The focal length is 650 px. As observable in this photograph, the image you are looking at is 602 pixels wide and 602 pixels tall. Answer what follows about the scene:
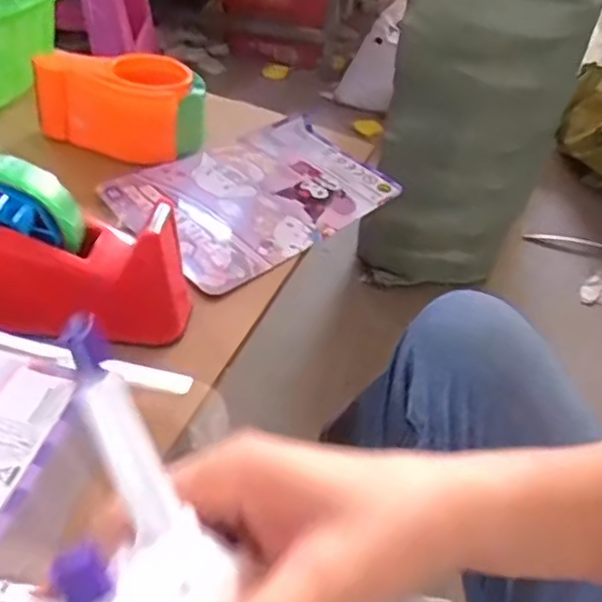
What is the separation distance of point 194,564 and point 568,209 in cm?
131.2

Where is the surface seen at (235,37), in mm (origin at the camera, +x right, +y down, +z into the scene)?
(-168, -685, 1711)

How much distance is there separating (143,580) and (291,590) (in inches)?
1.52

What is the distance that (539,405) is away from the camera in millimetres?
479

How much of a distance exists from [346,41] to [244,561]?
1833 mm

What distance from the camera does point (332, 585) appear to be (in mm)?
180

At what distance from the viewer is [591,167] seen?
139.1 centimetres

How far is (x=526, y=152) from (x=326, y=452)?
2.601ft

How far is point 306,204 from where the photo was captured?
0.628 m

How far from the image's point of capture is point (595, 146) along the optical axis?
1.356 meters

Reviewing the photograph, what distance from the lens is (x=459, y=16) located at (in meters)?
0.887

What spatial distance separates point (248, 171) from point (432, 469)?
477 mm

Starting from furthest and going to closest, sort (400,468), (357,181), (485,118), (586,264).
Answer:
1. (586,264)
2. (485,118)
3. (357,181)
4. (400,468)

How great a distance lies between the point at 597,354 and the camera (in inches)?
48.43

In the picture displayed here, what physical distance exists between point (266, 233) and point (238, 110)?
0.686 ft

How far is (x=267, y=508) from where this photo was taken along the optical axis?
0.661 ft

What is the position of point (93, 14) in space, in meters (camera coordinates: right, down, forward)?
(-0.408, -0.567, 1.322)

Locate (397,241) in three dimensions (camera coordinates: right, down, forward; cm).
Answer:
(16.4, -10.1, 109.8)

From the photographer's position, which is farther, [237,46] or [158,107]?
[237,46]

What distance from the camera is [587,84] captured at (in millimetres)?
1417

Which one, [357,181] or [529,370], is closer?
[529,370]

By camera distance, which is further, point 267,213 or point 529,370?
point 267,213

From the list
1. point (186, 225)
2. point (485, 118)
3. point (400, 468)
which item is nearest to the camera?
point (400, 468)
